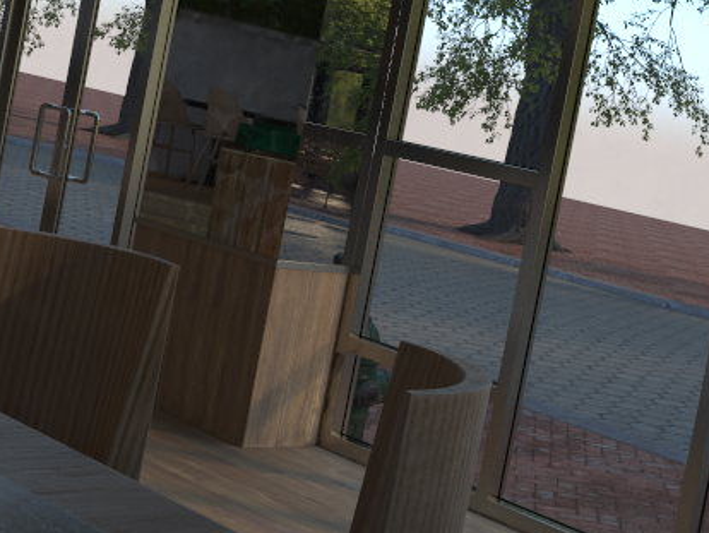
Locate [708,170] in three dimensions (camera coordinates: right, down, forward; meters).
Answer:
(1.23, -0.34, 5.28)

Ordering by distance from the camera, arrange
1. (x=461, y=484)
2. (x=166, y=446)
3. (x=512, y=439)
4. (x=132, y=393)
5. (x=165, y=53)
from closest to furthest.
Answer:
(x=461, y=484) → (x=132, y=393) → (x=512, y=439) → (x=166, y=446) → (x=165, y=53)

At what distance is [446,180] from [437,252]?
0.30 metres

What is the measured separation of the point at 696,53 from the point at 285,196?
6.10 feet

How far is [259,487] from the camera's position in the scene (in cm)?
587

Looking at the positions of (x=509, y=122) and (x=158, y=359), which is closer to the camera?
(x=158, y=359)

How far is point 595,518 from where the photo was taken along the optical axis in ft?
18.3

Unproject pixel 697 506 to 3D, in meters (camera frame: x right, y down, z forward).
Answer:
(1.17, 0.84, 5.18)

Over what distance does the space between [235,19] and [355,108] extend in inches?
27.0

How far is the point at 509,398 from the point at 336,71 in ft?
5.07

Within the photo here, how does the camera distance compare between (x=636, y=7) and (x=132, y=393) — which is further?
(x=636, y=7)

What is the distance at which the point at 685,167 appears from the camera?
5363 mm

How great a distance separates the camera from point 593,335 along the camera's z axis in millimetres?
5642

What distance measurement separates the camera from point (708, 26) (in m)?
5.33

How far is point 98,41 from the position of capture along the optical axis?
8390mm

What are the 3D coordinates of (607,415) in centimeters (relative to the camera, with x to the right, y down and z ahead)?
(91, 55, 556)

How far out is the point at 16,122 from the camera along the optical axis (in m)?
8.96

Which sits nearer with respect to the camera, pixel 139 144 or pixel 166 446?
pixel 166 446

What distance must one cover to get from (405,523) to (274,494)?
3.84 meters

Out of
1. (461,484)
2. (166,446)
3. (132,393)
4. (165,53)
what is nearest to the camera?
(461,484)

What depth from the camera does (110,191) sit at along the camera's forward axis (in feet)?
26.9

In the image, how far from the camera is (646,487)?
5396 millimetres

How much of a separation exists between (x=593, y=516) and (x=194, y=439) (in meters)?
1.76
